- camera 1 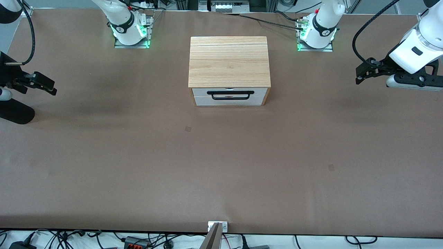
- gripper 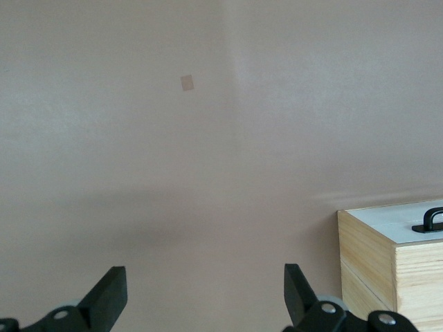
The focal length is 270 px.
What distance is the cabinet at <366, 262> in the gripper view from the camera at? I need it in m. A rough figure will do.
0.49 m
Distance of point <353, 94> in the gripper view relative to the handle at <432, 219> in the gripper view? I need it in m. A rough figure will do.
0.28 m
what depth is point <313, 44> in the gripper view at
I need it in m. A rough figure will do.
0.55 m
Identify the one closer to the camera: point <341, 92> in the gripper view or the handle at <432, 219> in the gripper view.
the handle at <432, 219> in the gripper view
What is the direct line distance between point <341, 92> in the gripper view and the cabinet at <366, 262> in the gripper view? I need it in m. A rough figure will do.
0.34 m
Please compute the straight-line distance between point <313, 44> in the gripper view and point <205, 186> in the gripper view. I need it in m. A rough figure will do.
0.37 m
